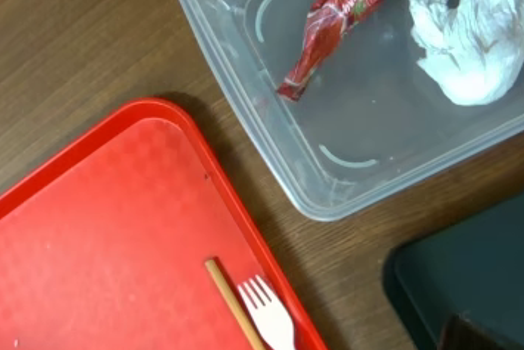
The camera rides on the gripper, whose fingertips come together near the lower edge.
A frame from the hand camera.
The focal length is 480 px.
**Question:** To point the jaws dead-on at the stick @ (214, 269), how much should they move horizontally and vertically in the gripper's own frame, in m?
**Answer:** Move the gripper 0.004 m right and 0.160 m down.

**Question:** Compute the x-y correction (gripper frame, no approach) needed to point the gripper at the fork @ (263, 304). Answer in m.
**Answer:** In the gripper's own frame, pointing the fingers straight at the fork @ (263, 304) calls for a shift of 0.040 m right and 0.174 m down.

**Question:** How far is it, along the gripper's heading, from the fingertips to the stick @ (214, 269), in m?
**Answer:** About 0.229 m.

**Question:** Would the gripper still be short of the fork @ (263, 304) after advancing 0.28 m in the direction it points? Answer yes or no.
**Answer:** no

